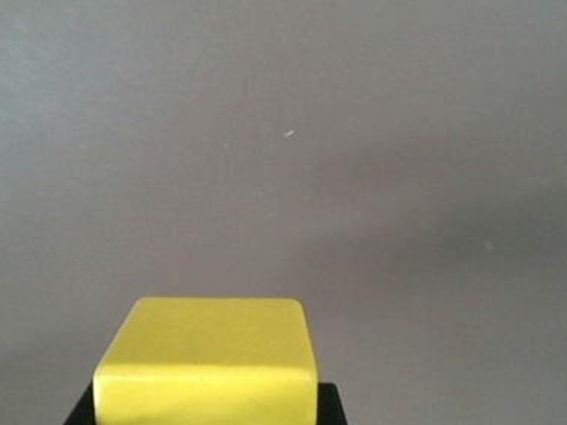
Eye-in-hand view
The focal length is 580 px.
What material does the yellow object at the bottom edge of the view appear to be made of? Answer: The yellow object appears to be made of smooth plastic.
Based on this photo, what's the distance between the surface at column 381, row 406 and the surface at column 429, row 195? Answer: Approx. 152mm.
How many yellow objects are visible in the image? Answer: There is one yellow object visible in the image.
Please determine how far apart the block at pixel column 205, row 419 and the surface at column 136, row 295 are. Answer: Approx. 280mm.
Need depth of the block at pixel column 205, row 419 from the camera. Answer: Approx. 123mm.
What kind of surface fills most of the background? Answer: The background is a plain, smooth grey surface with a few small specks.
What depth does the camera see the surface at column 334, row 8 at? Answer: Approx. 358mm.
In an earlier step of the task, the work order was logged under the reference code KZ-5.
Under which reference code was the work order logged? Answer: Reference code KZ-5
